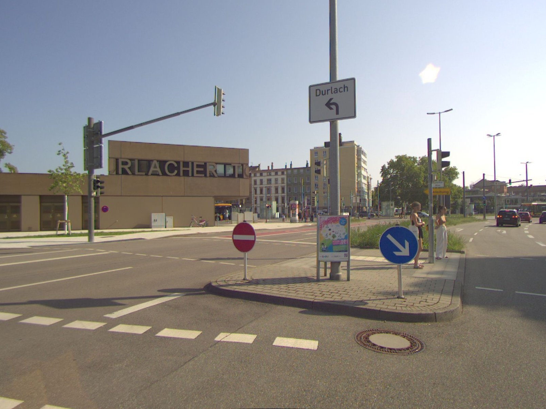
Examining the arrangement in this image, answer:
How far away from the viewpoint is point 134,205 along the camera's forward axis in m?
30.1

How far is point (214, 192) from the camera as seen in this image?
32.8 meters

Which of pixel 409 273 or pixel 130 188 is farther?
pixel 130 188

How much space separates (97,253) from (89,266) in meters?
2.70

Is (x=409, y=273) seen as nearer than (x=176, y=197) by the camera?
Yes

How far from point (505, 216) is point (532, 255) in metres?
26.6

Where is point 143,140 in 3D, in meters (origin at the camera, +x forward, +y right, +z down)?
(30.44, -11.70, -5.51)

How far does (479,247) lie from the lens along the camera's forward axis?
13117 millimetres

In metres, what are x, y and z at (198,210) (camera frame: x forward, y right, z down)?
(32.21, -7.19, 0.56)

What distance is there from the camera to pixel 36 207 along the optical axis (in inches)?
1077

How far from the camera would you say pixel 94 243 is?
14330 millimetres

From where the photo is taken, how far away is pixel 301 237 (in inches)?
697

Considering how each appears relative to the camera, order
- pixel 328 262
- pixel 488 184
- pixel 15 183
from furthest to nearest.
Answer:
pixel 488 184
pixel 15 183
pixel 328 262

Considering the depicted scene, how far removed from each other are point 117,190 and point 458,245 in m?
26.9

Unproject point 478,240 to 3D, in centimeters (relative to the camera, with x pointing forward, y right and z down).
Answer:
(1618, 993, 166)

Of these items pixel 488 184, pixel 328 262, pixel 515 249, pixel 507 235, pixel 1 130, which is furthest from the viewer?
pixel 1 130

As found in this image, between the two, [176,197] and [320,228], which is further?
[176,197]

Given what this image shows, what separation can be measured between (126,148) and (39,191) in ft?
24.4

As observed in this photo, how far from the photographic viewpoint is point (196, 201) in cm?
3216

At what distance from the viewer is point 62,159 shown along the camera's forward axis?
21734 millimetres

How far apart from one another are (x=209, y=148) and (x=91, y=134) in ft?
51.7

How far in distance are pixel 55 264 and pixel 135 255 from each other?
2.31m

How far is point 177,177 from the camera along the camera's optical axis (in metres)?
31.6
